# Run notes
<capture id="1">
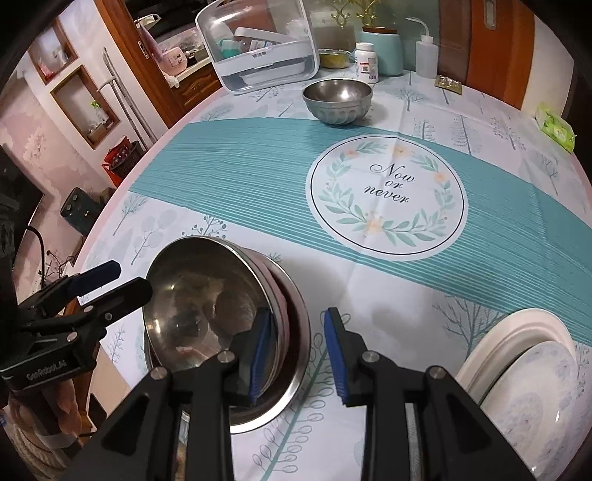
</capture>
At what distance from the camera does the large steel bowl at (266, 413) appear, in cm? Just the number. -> 12
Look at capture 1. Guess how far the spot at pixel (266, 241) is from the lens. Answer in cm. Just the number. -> 24
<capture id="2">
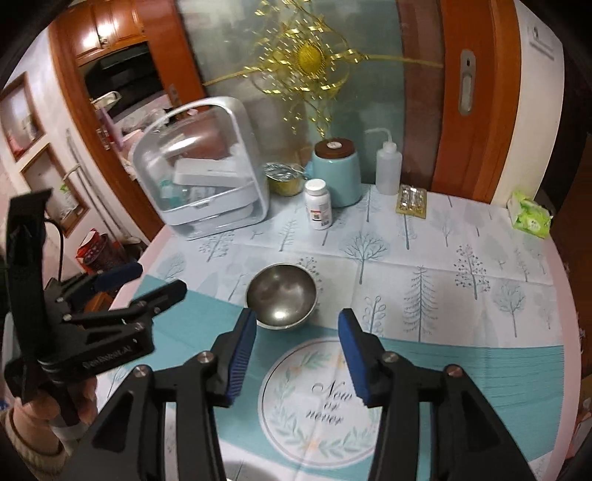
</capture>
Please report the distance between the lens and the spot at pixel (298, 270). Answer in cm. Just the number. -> 35
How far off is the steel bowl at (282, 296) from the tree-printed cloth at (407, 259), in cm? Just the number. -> 24
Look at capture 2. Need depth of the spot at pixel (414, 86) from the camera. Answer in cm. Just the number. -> 35
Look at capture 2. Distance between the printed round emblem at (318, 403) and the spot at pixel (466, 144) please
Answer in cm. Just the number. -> 61
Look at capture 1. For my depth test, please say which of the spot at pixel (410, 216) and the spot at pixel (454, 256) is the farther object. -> spot at pixel (410, 216)
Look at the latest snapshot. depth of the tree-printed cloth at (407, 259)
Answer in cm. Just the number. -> 39
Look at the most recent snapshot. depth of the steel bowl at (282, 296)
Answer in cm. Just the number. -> 36
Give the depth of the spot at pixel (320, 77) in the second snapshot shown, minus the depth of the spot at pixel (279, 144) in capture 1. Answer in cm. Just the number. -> 7
